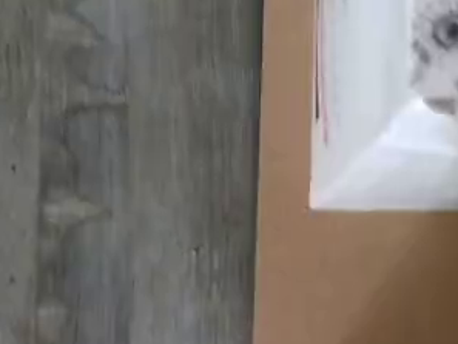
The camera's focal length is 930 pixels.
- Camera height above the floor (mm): 412
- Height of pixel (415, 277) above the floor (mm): 72
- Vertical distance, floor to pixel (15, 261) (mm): 0
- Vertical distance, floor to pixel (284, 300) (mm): 69
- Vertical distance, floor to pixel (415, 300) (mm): 72
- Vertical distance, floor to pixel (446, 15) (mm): 254
